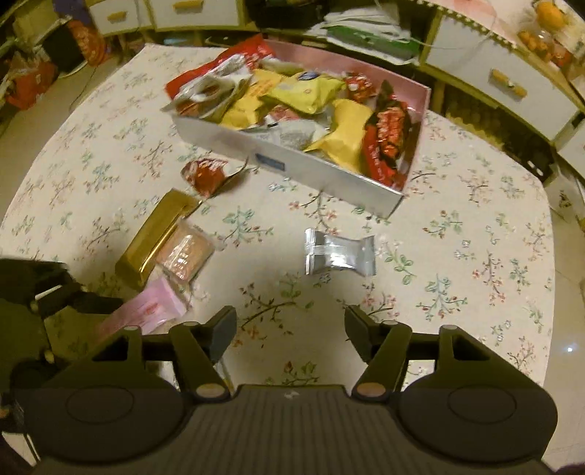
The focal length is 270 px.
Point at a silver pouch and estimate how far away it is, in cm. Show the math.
Position in the image: (340, 252)
Edges: (305, 251), (375, 253)
Apparent size = √((375 − 305)² + (253 − 251)²) = 70 px
Real size ≈ 6.0 cm
Distance from the camera = focal length × real size ÷ apparent size = 270 × 6.0 ÷ 70 = 23.1 cm
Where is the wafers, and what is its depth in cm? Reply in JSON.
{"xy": [184, 252], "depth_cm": 22.1}
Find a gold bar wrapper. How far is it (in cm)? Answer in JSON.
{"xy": [153, 237], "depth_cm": 23.4}
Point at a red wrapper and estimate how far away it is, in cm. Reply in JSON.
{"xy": [206, 175], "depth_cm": 23.9}
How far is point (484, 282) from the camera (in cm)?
23.0
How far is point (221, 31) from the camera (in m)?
0.680
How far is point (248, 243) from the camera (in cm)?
24.1
